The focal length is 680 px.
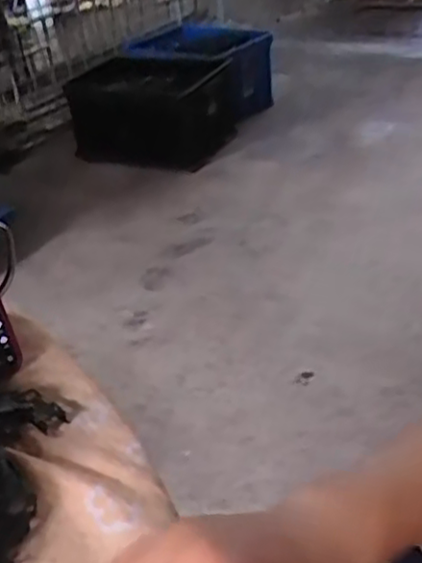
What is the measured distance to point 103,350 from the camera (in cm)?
162.0

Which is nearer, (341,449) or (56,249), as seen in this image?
(341,449)

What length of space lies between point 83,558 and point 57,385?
14.7cm

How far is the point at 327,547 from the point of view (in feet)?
0.963

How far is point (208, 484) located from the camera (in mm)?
1324

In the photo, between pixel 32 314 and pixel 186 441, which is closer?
pixel 186 441

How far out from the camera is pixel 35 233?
1964mm

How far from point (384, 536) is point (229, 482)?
1.060 m

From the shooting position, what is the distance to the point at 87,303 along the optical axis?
1.692 meters

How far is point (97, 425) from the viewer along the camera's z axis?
45.0 cm

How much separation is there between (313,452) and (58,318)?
66.9 centimetres

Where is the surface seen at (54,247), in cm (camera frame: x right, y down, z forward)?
(-42.1, -8.8, 180.9)

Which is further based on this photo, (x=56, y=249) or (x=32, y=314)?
(x=56, y=249)

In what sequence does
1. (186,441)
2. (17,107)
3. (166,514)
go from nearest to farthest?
(166,514), (186,441), (17,107)

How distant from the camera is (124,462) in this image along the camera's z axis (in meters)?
0.418

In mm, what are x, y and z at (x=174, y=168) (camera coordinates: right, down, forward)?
(-124, -367, 2281)

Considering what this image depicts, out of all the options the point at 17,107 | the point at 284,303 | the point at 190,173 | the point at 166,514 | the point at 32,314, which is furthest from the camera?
the point at 190,173

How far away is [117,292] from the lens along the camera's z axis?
1755mm

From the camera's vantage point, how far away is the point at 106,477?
1.335 feet

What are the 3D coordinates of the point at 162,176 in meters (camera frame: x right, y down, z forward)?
(-0.164, -0.345, 2.297)

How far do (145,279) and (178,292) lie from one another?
98 millimetres

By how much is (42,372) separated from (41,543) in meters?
0.150

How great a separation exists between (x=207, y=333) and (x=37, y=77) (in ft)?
3.112
